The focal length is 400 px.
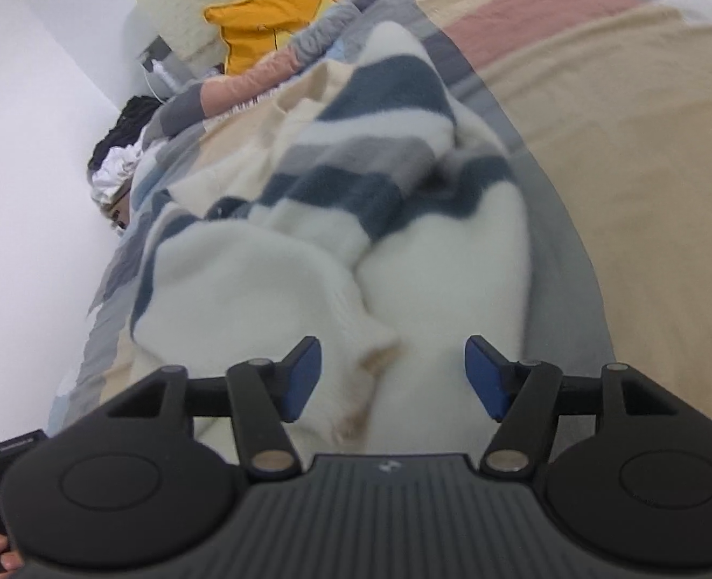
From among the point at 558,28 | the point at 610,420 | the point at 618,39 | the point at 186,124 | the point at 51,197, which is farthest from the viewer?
the point at 51,197

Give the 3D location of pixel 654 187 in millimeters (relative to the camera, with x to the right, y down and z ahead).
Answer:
(181, -58, 187)

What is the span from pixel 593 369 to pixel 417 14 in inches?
26.51

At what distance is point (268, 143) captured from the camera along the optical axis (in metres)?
0.567

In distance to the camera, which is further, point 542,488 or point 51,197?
point 51,197

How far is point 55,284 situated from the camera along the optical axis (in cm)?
106.8

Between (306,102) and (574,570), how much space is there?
0.532m

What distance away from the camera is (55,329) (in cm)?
103.0

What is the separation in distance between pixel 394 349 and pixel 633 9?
44.7 centimetres

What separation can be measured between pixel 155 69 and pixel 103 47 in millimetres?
327

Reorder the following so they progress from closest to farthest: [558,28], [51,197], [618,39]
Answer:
[618,39], [558,28], [51,197]

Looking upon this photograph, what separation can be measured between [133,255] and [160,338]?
1.338 feet

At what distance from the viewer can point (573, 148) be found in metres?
0.240

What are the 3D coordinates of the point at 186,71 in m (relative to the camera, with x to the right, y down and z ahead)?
(-0.673, -0.805, 1.263)

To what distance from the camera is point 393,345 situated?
21.2 centimetres

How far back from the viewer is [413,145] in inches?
10.52

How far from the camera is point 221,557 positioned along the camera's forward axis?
40 mm

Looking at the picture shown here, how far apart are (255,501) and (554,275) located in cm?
20.2

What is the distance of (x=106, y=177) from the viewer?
1.174 meters

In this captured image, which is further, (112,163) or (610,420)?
(112,163)

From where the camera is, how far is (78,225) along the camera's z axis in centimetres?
120.1

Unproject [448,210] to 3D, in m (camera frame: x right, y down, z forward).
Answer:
(0.060, -0.051, 0.252)
